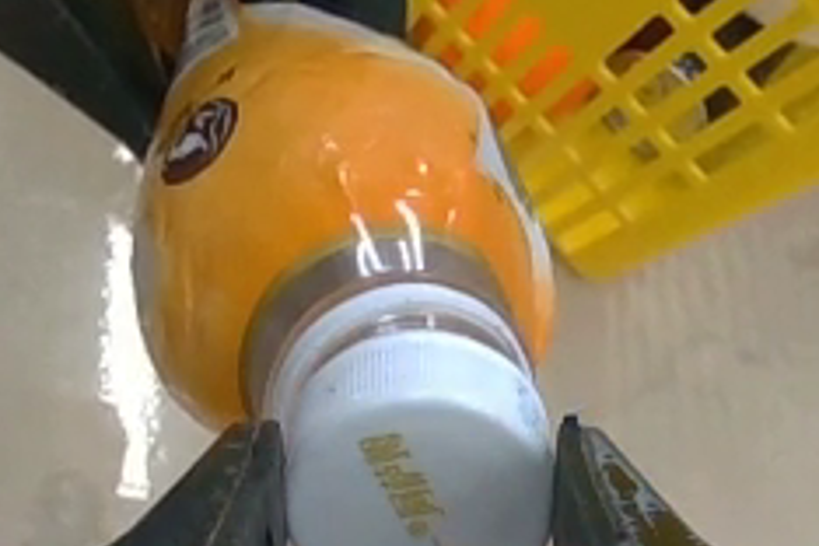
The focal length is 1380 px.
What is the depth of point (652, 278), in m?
0.588
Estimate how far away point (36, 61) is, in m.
0.243
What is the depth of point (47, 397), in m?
0.478
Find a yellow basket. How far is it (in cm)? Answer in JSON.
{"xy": [691, 40], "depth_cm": 42.3}
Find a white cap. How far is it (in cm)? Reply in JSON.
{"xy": [418, 435], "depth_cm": 14.4}
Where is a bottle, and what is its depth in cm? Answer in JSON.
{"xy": [341, 250], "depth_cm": 16.5}
